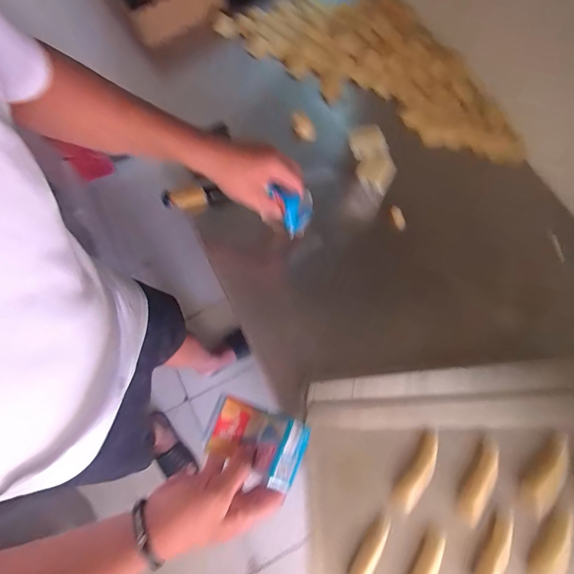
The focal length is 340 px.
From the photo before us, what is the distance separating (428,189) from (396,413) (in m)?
0.530

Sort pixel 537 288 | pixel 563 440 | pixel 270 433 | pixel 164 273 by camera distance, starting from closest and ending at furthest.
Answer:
pixel 270 433 → pixel 563 440 → pixel 537 288 → pixel 164 273

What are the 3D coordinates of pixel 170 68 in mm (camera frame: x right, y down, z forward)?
(-297, -558, 871)

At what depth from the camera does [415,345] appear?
0.627 metres

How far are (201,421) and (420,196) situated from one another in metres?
1.057

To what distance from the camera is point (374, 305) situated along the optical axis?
2.171 ft

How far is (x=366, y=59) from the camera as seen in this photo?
697 millimetres

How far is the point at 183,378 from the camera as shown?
1304mm

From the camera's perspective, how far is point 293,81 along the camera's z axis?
74.6 cm

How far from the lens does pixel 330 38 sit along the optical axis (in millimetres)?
719

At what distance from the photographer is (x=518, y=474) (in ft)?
1.478

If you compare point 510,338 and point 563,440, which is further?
point 510,338

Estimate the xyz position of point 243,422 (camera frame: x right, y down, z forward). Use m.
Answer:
(-0.048, 0.149, 0.374)

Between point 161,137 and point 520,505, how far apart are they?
2.137 ft

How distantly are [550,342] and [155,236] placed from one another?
1.090 m

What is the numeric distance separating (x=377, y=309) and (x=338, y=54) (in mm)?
536

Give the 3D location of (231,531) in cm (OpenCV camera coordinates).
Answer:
(-5.3, 23.4, 32.6)

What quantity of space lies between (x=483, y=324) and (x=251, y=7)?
2.630ft

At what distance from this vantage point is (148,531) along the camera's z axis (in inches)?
11.88

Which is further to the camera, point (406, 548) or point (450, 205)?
point (450, 205)

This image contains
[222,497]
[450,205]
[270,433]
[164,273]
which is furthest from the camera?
[164,273]

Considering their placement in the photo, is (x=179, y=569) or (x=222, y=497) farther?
(x=179, y=569)

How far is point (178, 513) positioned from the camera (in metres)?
0.312
